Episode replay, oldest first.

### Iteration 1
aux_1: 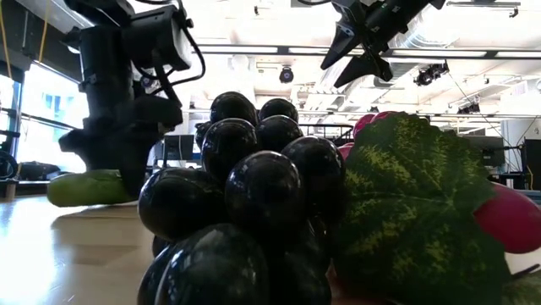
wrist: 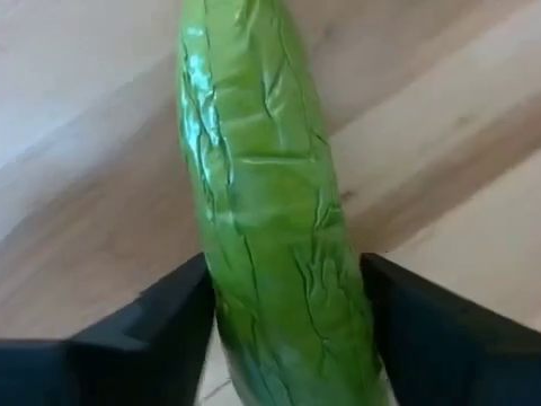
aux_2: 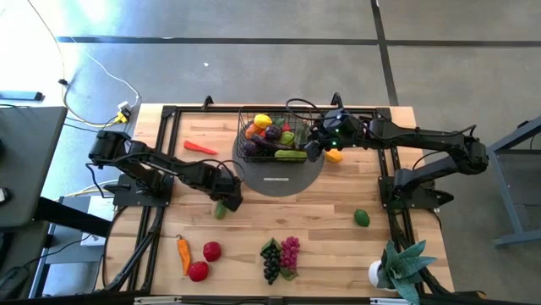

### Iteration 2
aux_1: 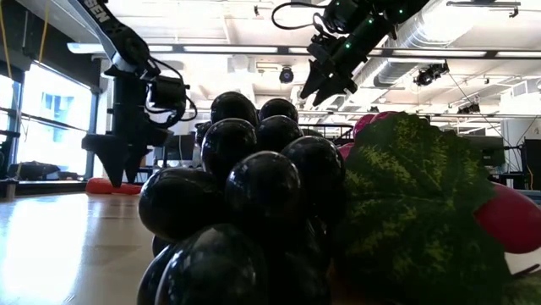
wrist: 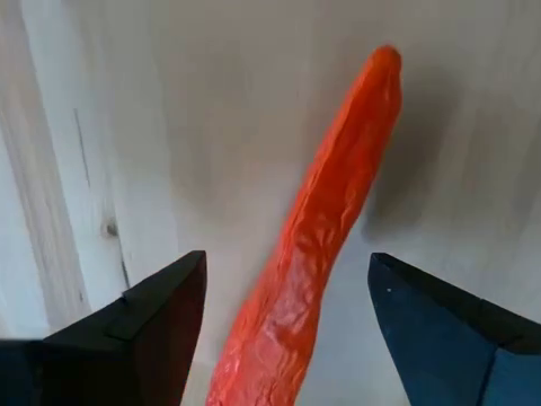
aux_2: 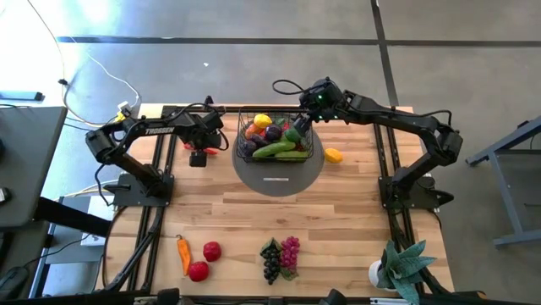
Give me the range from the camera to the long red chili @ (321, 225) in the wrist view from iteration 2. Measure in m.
0.098 m

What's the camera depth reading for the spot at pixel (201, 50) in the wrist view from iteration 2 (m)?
0.104 m

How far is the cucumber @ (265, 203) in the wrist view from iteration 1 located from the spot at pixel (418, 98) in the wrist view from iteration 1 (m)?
0.064 m

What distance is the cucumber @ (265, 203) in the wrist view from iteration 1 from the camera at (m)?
0.083 m

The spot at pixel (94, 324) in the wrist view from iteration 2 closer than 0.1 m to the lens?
yes

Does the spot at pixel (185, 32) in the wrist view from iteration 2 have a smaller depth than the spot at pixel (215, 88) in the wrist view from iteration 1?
no

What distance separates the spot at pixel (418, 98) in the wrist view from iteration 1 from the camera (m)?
0.112 m

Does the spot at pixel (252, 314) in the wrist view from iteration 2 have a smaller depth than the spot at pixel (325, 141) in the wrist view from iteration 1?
no

